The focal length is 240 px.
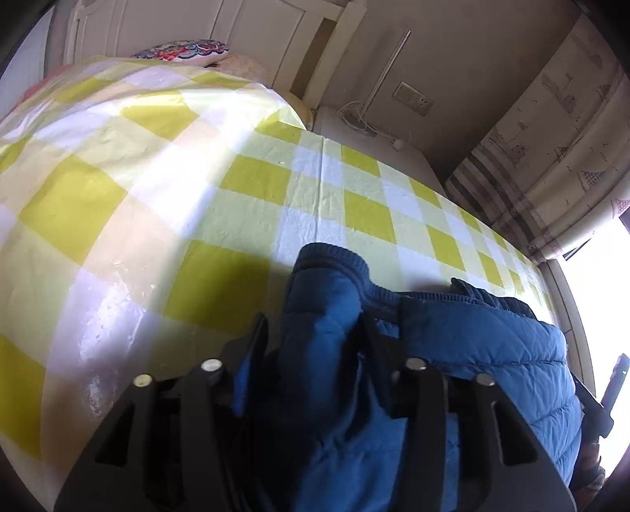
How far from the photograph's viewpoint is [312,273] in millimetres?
121

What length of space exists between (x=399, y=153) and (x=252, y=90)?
2.352 ft

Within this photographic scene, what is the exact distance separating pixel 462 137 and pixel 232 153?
1.110m

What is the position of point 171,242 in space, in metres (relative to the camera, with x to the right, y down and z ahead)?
(-0.090, -0.011, 0.135)

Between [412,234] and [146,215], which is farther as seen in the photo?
[412,234]

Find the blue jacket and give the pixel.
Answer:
(491, 354)

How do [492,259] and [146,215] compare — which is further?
[492,259]

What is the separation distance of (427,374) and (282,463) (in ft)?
0.215

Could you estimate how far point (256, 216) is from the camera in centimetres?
18.0

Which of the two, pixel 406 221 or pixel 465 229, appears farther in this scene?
pixel 465 229

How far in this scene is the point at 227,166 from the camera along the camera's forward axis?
7.86 inches

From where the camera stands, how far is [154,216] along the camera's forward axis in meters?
0.127

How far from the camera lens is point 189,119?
0.166 meters

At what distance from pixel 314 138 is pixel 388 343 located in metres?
0.282

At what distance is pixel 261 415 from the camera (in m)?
0.085

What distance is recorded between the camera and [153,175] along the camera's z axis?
130 millimetres

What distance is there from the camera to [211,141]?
18.4 cm

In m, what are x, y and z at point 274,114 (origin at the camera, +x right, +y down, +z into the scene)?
(-0.051, -0.187, 0.270)
